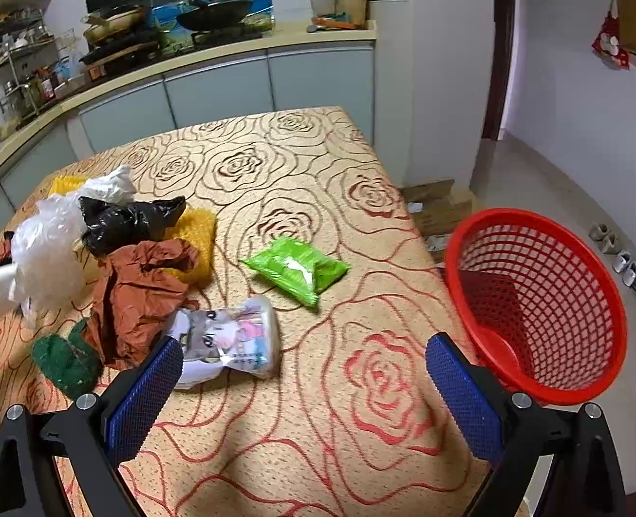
what is distance between the spot at (x=192, y=278) and the spot at (x=50, y=276)
In inches, please. A rough figure will do.
5 inches
Which of the spot at (x=140, y=147) and the spot at (x=327, y=273) is at the front, depth-wise?
the spot at (x=327, y=273)
Checking: how far is the spot at (x=169, y=241) from my camera right now, in inches? A rough figure will do.
7 inches
Compute the depth of the spot at (x=50, y=276) in camera coordinates. In inches, please. A rough figure will do.
6 inches
Could you tell me how far apart the spot at (x=499, y=126) and the spot at (x=169, y=241) really are, in inches? A rough figure will do.
98 inches
Depth of the spot at (x=208, y=203) from the viewer, in inches? A rough figure will do.
11 inches
Does the spot at (x=192, y=278) or the spot at (x=499, y=126) sit farther from the camera?
the spot at (x=499, y=126)
